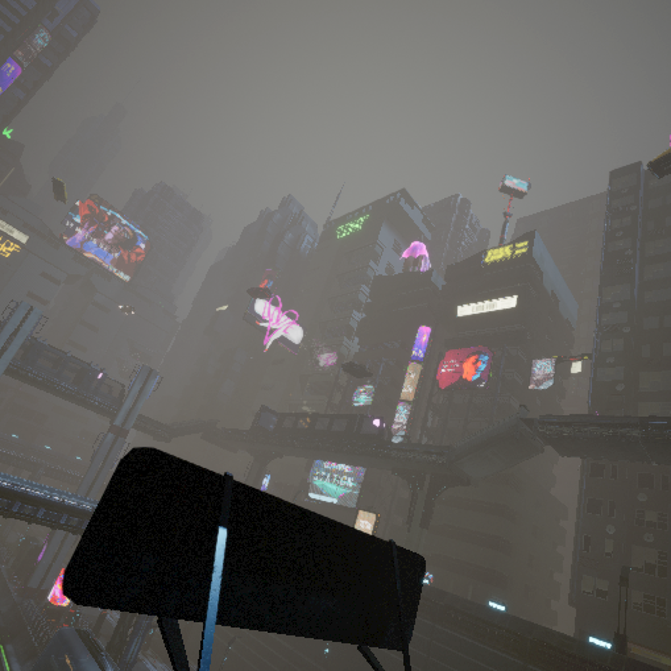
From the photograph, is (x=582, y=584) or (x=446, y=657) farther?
(x=582, y=584)

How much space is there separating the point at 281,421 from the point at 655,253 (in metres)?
43.6

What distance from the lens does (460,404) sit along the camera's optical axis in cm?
4914

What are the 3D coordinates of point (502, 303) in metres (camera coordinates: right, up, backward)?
(19.91, 3.43, -51.35)

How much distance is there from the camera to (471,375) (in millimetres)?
47122

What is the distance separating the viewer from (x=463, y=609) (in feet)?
87.9

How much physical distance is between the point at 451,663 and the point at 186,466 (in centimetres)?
2830

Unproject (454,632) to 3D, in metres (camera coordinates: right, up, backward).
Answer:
(7.78, -19.58, -26.27)

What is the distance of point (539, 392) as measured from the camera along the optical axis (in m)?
50.8

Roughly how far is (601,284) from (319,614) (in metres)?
46.5

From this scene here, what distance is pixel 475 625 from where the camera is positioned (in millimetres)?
25985

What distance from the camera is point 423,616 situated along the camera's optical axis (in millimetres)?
28005

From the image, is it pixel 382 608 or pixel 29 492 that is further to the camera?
pixel 29 492

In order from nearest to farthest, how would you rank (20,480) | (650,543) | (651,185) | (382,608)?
(382,608) → (20,480) → (650,543) → (651,185)

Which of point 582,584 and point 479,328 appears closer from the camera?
point 582,584

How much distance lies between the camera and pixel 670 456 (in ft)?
88.7

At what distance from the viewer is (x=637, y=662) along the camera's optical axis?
20.7 metres

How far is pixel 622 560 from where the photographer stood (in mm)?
31075

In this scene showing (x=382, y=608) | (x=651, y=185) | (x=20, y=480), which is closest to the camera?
(x=382, y=608)

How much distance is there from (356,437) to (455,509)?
12395 mm

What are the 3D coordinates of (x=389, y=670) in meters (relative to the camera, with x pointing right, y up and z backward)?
(3.72, -23.19, -27.25)

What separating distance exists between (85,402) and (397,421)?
3787 centimetres

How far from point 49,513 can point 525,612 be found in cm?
4216
